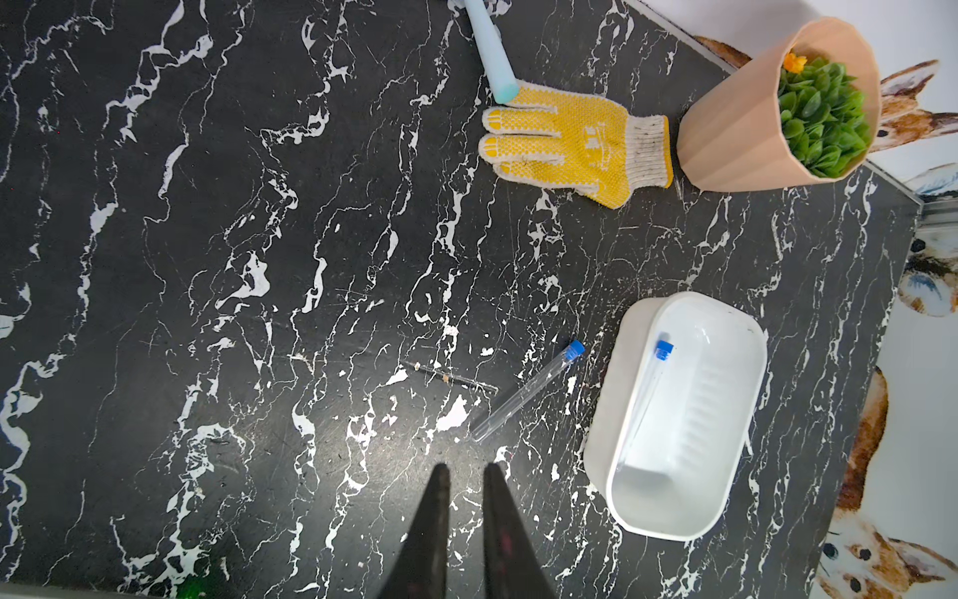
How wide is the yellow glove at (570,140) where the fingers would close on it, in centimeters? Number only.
10.4
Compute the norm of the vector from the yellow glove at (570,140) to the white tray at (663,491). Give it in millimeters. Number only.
412
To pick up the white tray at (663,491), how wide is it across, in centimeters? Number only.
16.8
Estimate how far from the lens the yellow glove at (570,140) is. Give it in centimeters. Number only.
36.2
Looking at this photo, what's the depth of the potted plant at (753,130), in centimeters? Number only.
31.1
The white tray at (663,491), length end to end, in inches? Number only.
9.8
